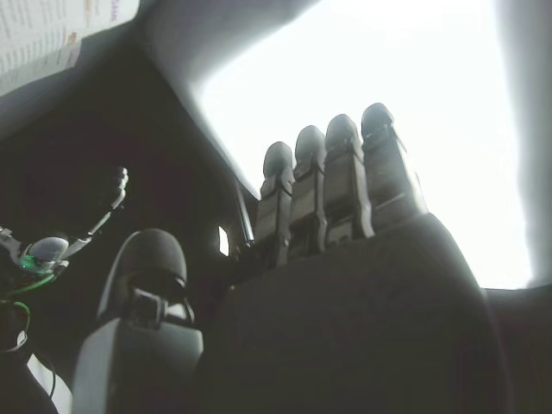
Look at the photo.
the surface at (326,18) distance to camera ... 40 cm
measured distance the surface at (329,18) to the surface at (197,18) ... 24 cm
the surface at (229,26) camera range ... 47 cm
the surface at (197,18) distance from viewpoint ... 48 cm
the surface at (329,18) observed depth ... 39 cm
